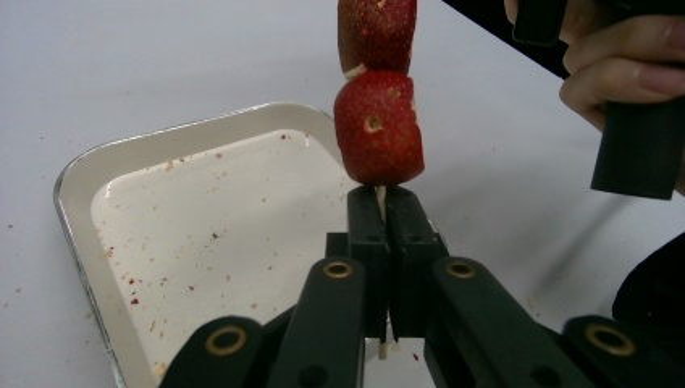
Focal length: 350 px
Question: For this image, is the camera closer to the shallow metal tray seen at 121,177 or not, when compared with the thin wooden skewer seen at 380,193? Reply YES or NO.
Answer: NO.

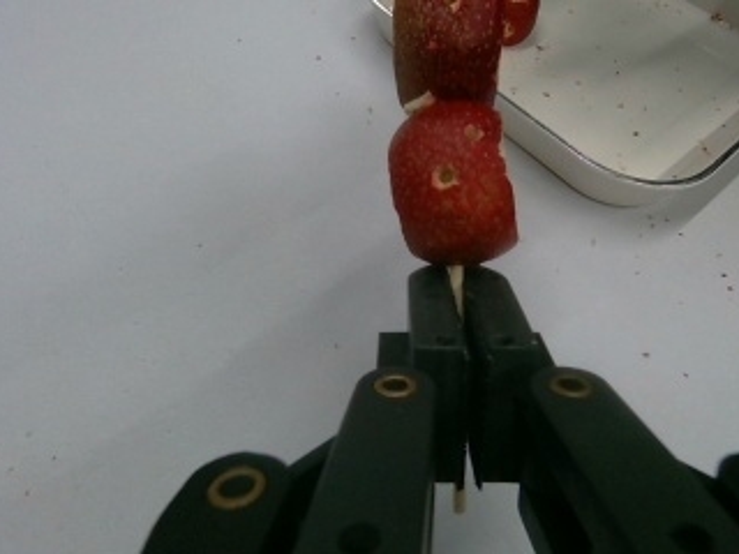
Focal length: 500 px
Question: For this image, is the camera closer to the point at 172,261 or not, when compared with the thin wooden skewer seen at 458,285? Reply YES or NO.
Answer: NO.

